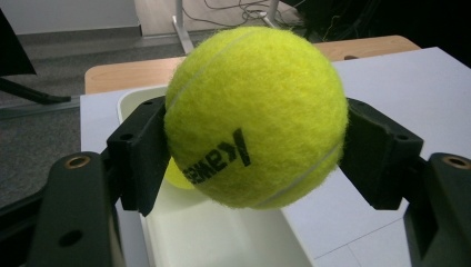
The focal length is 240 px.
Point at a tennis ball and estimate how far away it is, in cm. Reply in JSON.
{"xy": [256, 118], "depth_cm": 7.5}
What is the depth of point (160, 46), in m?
1.655
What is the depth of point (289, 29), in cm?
204.9
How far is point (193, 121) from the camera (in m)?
0.081
